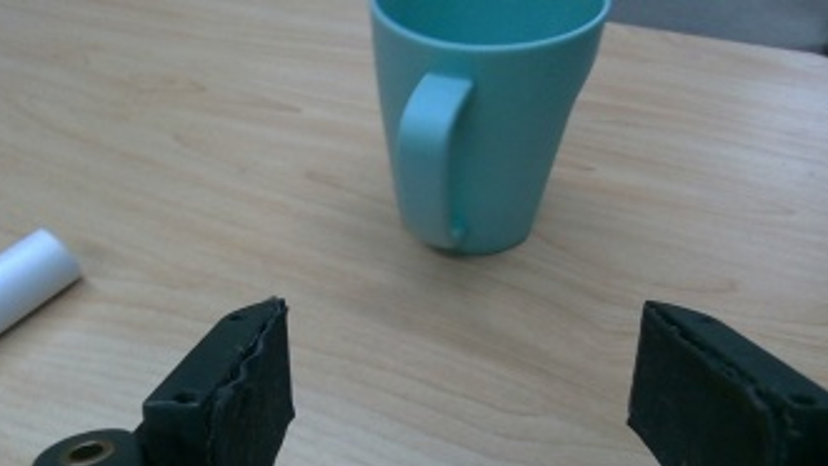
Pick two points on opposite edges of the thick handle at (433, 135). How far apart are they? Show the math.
Real size ≈ 6.0 cm
Edge pixels: (428, 241), (436, 76)
Apparent size = sqrt((436 - 428)^2 + (241 - 76)^2) = 165 px
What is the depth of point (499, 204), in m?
0.221
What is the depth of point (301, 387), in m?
0.209
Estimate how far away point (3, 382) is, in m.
0.212
